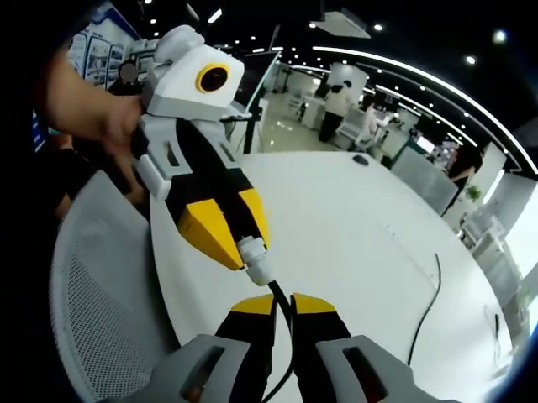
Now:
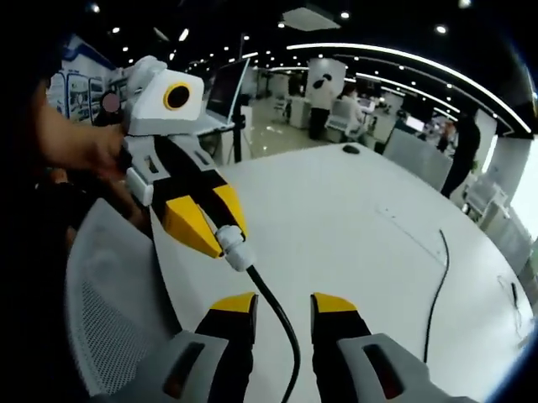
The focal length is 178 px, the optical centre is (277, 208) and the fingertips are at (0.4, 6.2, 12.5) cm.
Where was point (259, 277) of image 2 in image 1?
[279, 290]
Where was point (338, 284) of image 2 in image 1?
[332, 291]
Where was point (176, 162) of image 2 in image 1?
[200, 155]
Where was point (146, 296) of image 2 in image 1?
[136, 280]
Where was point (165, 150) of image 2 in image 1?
[187, 138]
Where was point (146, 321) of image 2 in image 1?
[134, 306]
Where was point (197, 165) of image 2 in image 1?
[222, 161]
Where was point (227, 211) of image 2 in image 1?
[252, 221]
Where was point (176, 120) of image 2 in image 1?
[205, 104]
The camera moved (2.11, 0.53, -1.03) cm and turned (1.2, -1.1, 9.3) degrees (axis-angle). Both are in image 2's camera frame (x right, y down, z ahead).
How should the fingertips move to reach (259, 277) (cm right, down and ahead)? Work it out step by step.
Match in image 1: (279, 290)
Lens distortion: small
With the camera's turn undone = (279, 290) rotated by (-1.2, 1.1, -9.3) degrees = (296, 293)
Shift in x = 296 - 259 = 37 px
Pixels from centre = 296 - 277 = 19 px
Depth = (focal length · move right - pixels from centre · move ahead) / shift = (178 · 2.11 - 19 · (-1.03)) / 37 = (375.58 - (-19.57)) / 37 = 395.15 / 37 = 10.7 cm
Right of the camera ≈ -1.1 cm
Down from the camera ≈ 4.4 cm
Offset = (right, down, depth) - fingertips = (-1.1, 4.4, 10.7) - (0.4, 6.2, 12.5) = (-1.5, -1.8, -1.8) cm
Would closing now pinch that exact spot? maybe
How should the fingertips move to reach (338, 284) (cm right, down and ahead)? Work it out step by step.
Match in image 1: (332, 291)
Lens distortion: too large to triangulate
Depth by eye ≈ 29.9 cm
Right of the camera ≈ 11.5 cm
Down from the camera ≈ 14.1 cm
Offset = (right, down, depth) - fingertips = (11.5, 14.1, 29.9) - (0.4, 6.2, 12.5) = (11.1, 7.9, 17.4) cm
Would closing now pinch that exact spot? no
